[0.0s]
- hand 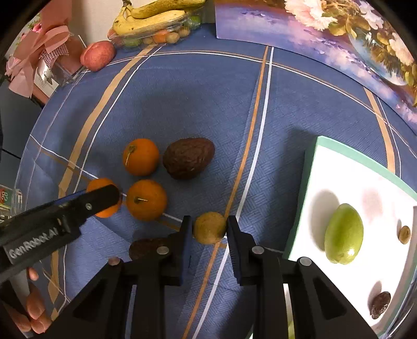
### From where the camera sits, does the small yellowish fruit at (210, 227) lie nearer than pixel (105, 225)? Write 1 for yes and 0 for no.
1

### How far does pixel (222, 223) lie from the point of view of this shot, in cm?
11.3 centimetres

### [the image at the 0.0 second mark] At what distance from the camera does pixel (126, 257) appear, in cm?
13.2 centimetres

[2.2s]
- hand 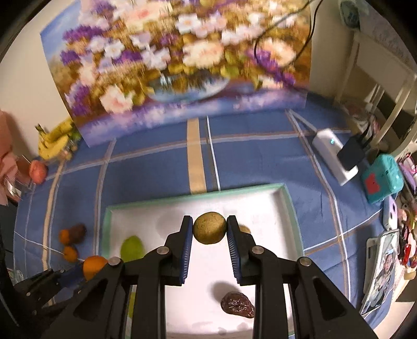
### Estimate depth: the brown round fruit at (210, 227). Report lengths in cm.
10.9 centimetres

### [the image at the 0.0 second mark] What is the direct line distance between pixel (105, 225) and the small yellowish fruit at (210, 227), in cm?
12.0 centimetres

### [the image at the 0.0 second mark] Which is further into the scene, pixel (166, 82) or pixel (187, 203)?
pixel (166, 82)

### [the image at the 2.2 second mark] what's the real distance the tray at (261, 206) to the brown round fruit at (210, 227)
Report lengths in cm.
15.3 centimetres

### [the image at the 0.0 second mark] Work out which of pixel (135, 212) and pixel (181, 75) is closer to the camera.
pixel (135, 212)

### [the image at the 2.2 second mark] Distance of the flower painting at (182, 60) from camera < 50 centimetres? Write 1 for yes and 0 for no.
1

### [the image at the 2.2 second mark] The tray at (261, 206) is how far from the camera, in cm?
23.8 centimetres

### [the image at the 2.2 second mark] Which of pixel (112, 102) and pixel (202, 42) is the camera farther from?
pixel (112, 102)

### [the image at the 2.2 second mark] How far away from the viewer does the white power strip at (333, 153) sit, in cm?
23.7 centimetres

